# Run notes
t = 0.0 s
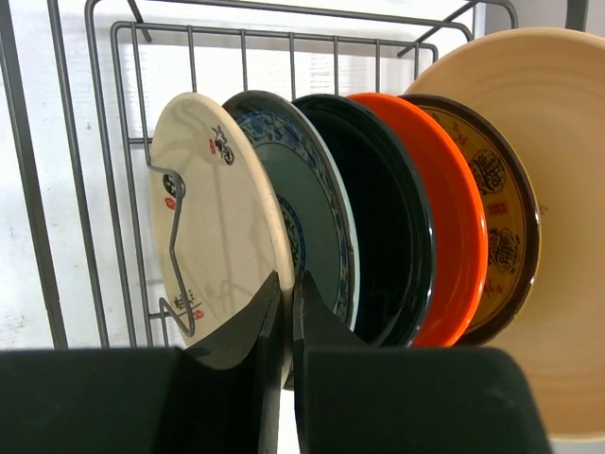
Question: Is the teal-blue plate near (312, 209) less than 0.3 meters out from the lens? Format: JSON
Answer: {"answer": true}

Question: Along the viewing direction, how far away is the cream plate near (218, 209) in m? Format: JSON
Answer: {"answer_m": 0.186}

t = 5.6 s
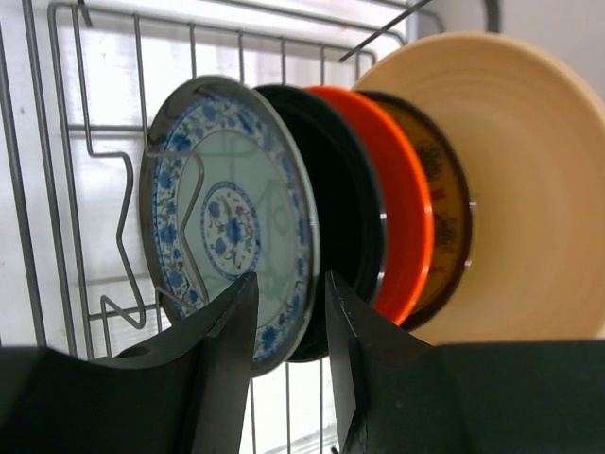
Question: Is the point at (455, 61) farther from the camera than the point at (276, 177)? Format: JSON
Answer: {"answer": true}

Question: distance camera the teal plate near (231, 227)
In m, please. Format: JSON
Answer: {"answer_m": 0.195}

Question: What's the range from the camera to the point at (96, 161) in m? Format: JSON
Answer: {"answer_m": 0.227}

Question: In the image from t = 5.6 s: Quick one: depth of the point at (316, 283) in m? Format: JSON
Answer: {"answer_m": 0.150}

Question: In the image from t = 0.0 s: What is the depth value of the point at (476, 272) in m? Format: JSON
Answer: {"answer_m": 0.156}

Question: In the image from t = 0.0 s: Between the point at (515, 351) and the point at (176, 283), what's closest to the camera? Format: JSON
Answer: {"answer": "point at (515, 351)"}

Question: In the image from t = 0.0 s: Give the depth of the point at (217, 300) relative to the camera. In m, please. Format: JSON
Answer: {"answer_m": 0.206}

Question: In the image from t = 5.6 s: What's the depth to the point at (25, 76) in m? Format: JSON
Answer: {"answer_m": 0.204}

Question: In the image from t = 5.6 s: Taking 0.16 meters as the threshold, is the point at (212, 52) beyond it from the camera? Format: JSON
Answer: {"answer": true}

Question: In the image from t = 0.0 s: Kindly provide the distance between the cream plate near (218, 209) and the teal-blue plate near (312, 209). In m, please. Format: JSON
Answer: {"answer_m": 0.049}

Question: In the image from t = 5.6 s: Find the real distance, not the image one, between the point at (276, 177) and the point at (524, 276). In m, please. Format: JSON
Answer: {"answer_m": 0.131}

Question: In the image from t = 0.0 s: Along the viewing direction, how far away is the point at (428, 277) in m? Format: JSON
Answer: {"answer_m": 0.151}

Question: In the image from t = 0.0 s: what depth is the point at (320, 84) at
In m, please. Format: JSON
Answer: {"answer_m": 0.262}

